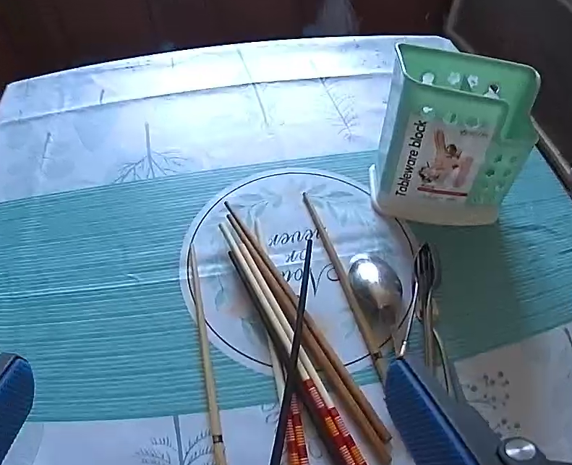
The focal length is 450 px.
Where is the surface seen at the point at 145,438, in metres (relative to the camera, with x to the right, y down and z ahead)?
(-0.098, 0.153, 0.290)

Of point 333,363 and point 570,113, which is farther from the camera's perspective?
point 570,113

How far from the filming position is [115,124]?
483 millimetres

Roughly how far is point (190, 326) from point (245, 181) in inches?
6.36

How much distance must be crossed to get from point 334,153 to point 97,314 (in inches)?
11.27

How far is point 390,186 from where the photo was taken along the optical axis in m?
0.390

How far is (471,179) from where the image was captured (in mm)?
369

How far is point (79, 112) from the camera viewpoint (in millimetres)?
497

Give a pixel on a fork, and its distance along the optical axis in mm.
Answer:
[427,291], 369 mm

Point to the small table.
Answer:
(78, 277)

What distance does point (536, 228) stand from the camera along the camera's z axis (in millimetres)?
425

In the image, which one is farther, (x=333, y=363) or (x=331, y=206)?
(x=331, y=206)

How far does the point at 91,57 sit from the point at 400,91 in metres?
0.892

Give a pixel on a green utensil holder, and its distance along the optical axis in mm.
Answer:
(450, 143), 338 mm

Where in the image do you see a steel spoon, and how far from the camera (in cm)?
[376, 288], 36.6 cm

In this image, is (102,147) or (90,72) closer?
(102,147)

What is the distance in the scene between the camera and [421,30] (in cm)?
112.1

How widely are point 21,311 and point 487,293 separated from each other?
420mm

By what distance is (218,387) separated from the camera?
31.9 cm

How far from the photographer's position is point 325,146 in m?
0.473

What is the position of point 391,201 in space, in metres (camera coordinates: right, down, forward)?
(0.098, -0.028, 0.404)
